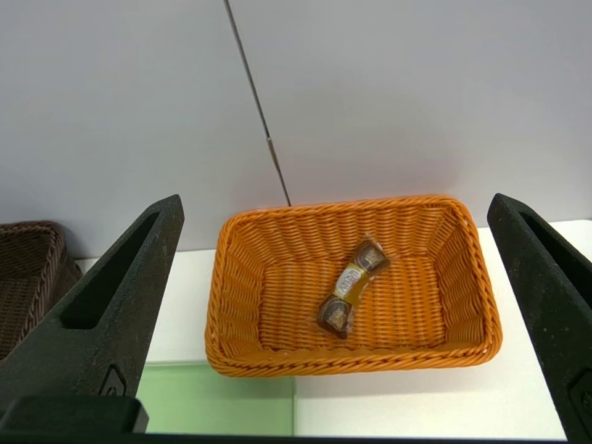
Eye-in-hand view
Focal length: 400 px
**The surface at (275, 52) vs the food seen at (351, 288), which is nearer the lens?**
surface at (275, 52)

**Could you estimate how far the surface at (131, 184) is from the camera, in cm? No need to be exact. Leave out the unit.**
47

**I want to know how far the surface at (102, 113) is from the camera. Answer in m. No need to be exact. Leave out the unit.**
0.38

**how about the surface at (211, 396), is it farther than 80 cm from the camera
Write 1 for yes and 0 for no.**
0

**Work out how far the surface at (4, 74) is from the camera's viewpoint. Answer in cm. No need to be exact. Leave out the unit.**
35

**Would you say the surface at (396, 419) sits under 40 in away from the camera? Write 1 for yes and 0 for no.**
1

